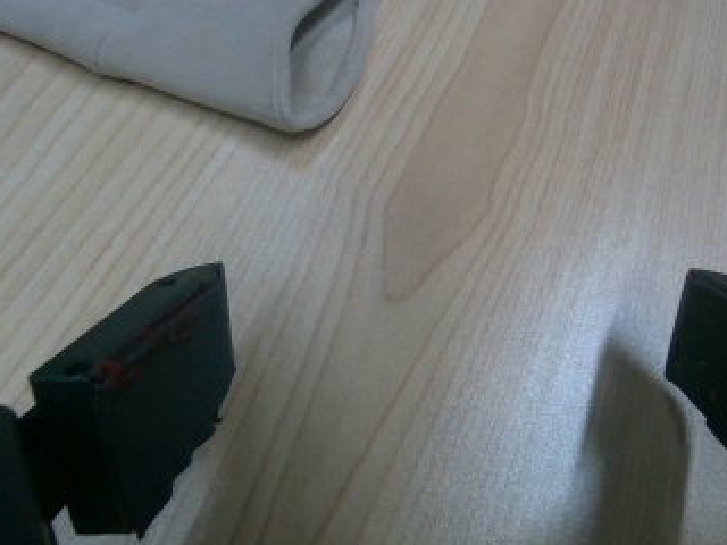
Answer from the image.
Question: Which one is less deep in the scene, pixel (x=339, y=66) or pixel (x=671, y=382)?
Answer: pixel (x=671, y=382)

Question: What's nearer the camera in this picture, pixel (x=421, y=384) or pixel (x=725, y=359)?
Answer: pixel (x=725, y=359)

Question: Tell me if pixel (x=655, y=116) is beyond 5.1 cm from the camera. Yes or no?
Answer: yes

